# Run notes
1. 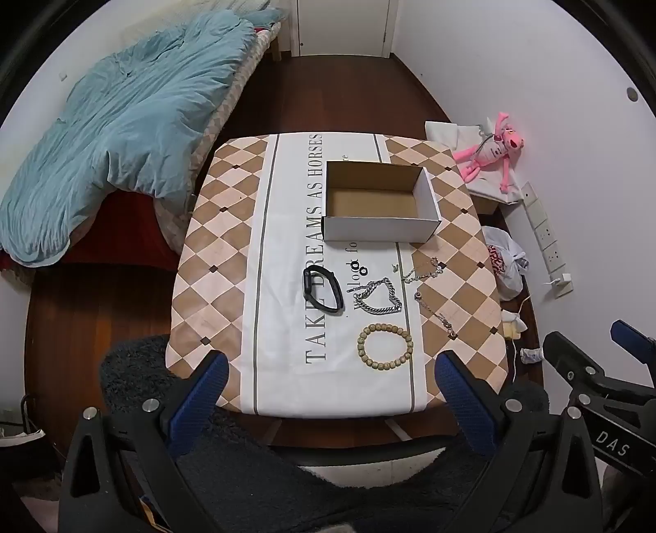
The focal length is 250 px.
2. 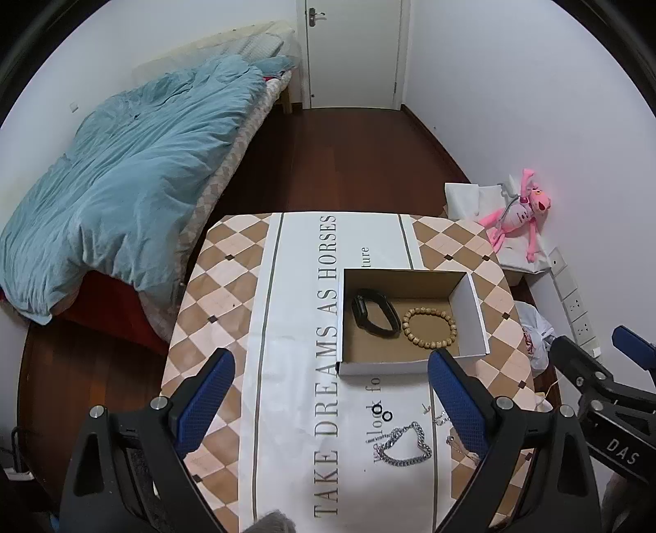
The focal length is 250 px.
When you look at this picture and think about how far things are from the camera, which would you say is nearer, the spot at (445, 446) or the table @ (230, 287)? the spot at (445, 446)
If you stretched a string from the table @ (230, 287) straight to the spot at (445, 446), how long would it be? about 39.2 centimetres
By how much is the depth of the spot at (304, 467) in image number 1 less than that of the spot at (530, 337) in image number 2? 26.9 centimetres
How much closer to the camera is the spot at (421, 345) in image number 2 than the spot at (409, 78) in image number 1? 116.7 centimetres
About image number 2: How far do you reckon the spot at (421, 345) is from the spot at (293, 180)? about 119.0 centimetres
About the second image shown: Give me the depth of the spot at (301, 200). about 118.8 centimetres
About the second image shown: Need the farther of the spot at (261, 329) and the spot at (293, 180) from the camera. the spot at (293, 180)
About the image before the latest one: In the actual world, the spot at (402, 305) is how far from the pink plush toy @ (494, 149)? about 84.6 centimetres
